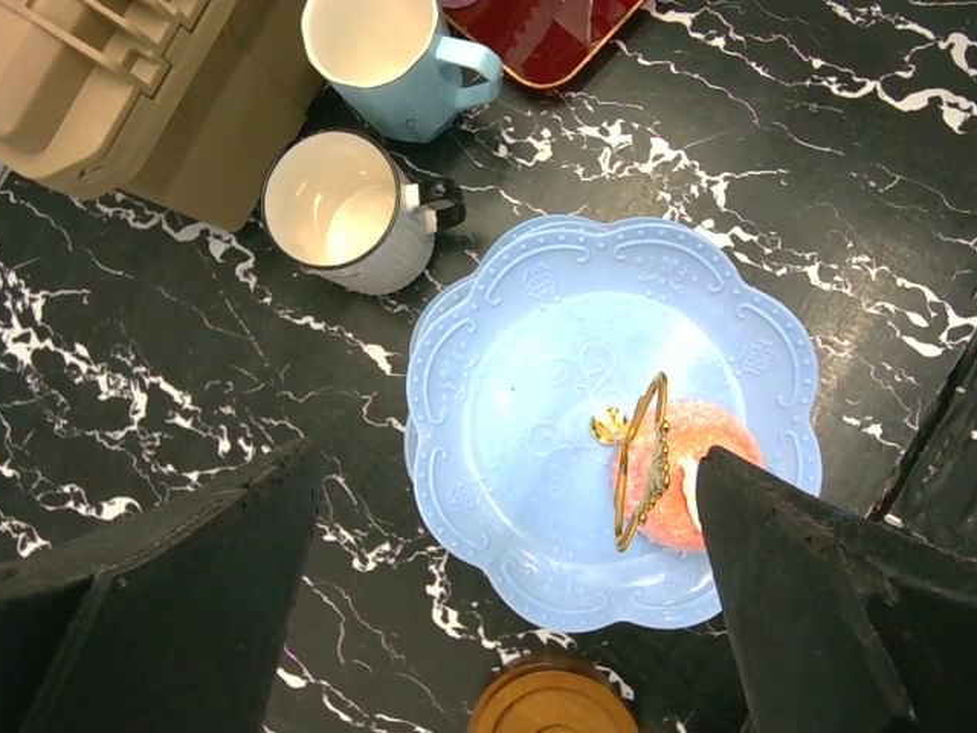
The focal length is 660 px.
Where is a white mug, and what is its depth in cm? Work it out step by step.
Pixel: (354, 220)
Opposite edges: (270, 169), (430, 251)
Span in pixels = √((430 − 270)² + (251 − 169)²) = 180 px
Physical span ≈ 11.4 cm
Distance from the camera = focal length × physical span ÷ span in pixels = 660 × 11.4 ÷ 180 = 41.8 cm
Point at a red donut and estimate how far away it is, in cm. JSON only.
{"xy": [706, 426], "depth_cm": 23.2}
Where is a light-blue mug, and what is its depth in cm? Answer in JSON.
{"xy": [386, 54], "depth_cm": 38.2}
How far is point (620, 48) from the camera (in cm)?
47.6
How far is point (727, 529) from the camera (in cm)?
12.6
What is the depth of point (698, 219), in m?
0.46
